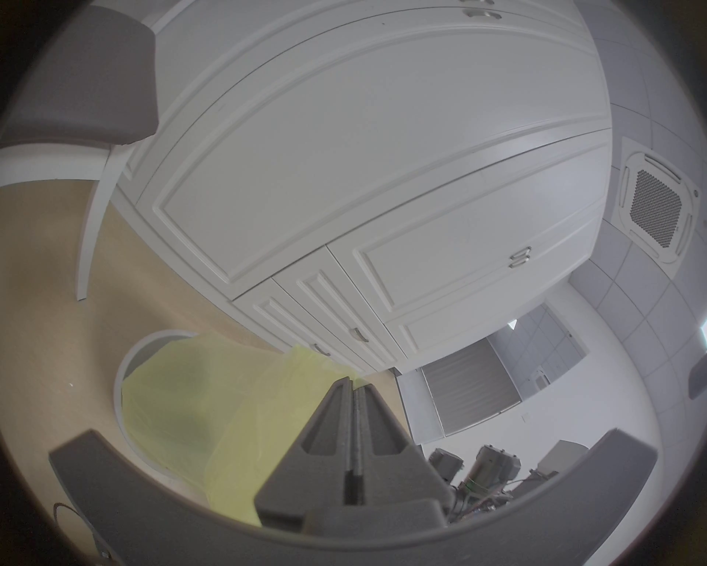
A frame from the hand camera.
lens-to-surface at (x=421, y=280) distance (metres): 0.598
Euclidean distance the surface at (x=495, y=154) to the surface at (x=357, y=247) (metres): 0.437
lens-to-surface at (x=357, y=247) distance (metres): 0.486
more distant: the surface at (x=439, y=212) or the surface at (x=246, y=160): surface at (x=439, y=212)
the surface at (x=505, y=295) or the surface at (x=495, y=154) nearer camera: surface at (x=495, y=154)
the surface at (x=326, y=145) distance from viewpoint (metres): 0.323
d(the surface at (x=421, y=280), the surface at (x=246, y=160)) (metres): 0.573
